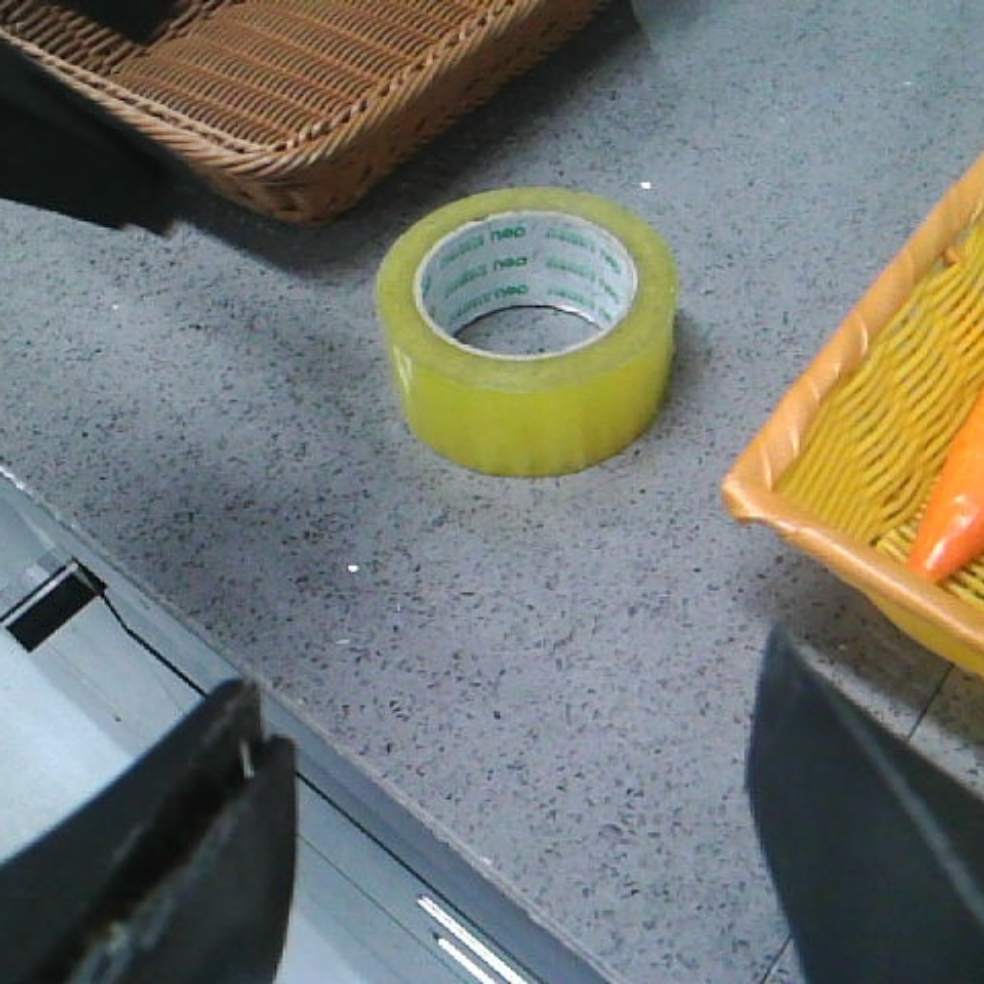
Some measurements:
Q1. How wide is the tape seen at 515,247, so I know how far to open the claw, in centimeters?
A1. Just about 10.1 cm.

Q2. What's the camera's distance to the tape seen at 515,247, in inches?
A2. Roughly 16.0 in.

